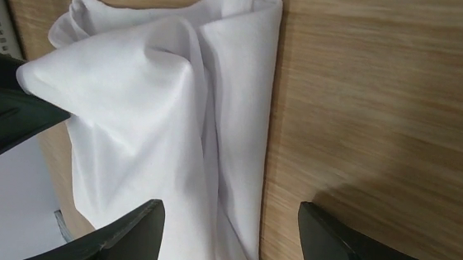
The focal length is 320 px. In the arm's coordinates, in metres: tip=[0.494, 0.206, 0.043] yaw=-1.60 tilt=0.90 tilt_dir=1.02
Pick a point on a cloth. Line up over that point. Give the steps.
Cloth: at (163, 87)
Going straight down, the gripper lands at: (260, 191)
Gap right in the image: about -0.039 m
Gap up in the image: about 0.049 m
Image right, in the arm's axes = (cos(yaw), sin(yaw)) = (cos(-1.60), sin(-1.60)) = (-0.029, -1.000)
Image up, in the arm's axes = (-sin(yaw), cos(yaw)) = (1.000, -0.029)
Move = gap right * image right + gap up * image up = -0.039 * (-0.029, -1.000) + 0.049 * (1.000, -0.029) = (0.050, 0.038) m
Target = tip + move = (0.494, 0.206) + (0.050, 0.038) = (0.544, 0.244) m
Length of the move = sqrt(0.050^2 + 0.038^2) = 0.063 m
Lined up already (within 0.02 m)? 0.063 >= 0.02, so no
